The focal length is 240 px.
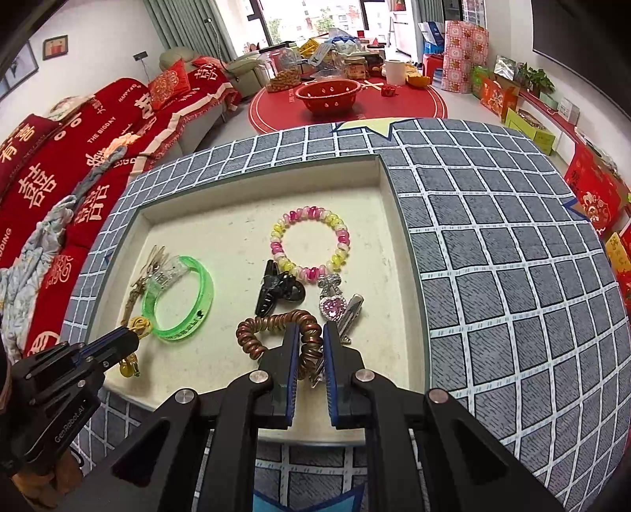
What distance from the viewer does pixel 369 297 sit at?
163 millimetres

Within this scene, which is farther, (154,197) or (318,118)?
(318,118)

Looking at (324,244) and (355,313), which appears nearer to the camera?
(355,313)

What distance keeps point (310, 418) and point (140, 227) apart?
0.288 metres

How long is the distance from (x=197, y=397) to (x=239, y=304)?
11.7 centimetres

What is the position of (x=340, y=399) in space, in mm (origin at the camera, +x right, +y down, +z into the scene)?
(10, 42, 70)

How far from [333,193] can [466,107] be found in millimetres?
2051

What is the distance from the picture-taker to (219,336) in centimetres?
16.9

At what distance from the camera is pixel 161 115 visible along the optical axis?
1.094m

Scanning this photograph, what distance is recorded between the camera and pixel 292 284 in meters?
0.165

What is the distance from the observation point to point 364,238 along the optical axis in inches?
7.43

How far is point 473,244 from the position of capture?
0.165 meters

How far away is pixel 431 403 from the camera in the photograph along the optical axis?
0.197ft

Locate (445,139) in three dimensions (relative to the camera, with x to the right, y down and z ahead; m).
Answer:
(0.176, -0.167, 0.243)

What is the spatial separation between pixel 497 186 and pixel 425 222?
0.375 feet

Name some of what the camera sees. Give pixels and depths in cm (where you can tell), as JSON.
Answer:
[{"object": "pink-yellow bead bracelet", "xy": [307, 245]}, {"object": "heart hairpin", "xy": [334, 308], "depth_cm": 15.4}, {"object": "brown coil hair tie", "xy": [271, 327]}, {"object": "green bangle", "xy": [185, 298]}, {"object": "grey grid tablecloth", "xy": [493, 256], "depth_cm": 15.6}, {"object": "yellow knotted cord", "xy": [139, 327]}]

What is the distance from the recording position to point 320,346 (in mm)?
122

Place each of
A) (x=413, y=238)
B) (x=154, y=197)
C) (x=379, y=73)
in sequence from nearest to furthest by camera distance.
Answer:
(x=413, y=238)
(x=154, y=197)
(x=379, y=73)
